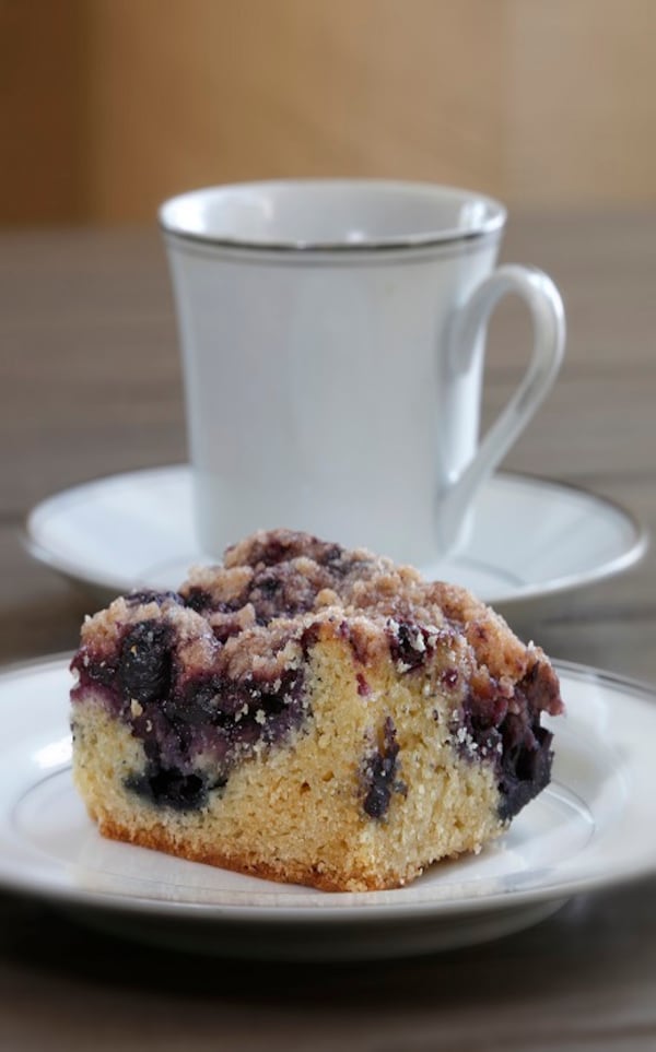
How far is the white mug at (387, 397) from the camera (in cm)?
54.7
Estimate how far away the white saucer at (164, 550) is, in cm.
56.7
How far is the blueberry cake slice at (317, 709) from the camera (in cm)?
41.1
